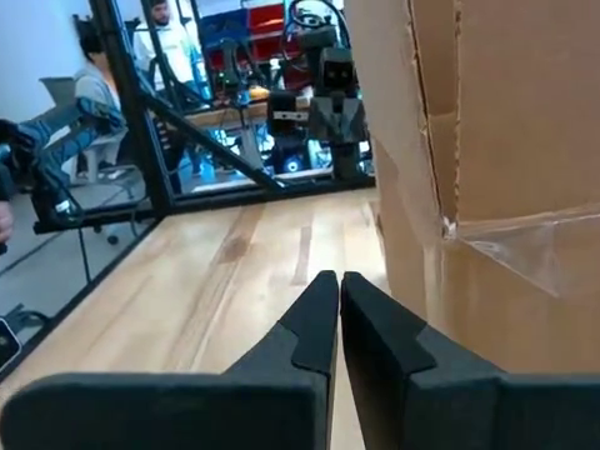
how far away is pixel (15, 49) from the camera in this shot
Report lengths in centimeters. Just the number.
309.7
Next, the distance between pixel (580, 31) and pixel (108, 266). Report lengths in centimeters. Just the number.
60.7
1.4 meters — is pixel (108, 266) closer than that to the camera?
yes
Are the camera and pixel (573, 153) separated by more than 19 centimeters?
no
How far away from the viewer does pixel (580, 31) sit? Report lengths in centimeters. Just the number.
13.9
